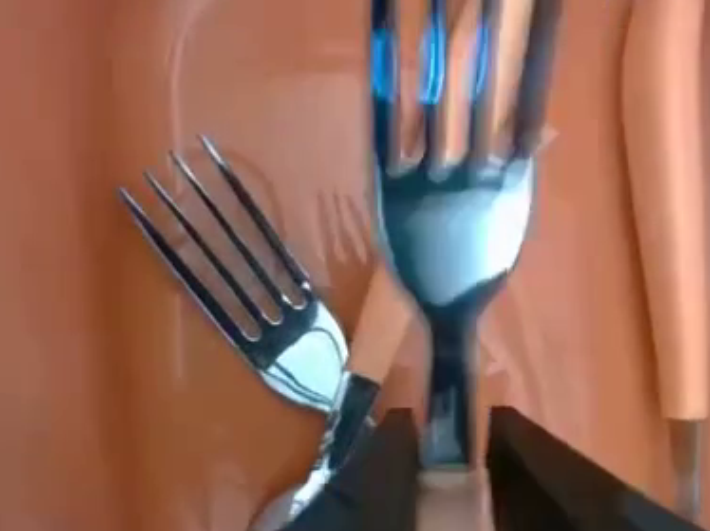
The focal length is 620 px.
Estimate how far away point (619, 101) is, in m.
0.151
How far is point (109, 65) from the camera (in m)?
0.126
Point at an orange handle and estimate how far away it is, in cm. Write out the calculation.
Pixel: (661, 61)
Opposite edges: (634, 209), (702, 209)
Span in pixels = 702 - 634 = 68 px
Real span ≈ 1.5 cm
Depth = focal length · real span / span in pixels = 620 · 1.5 / 68 = 13.7 cm
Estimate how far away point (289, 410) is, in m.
0.135
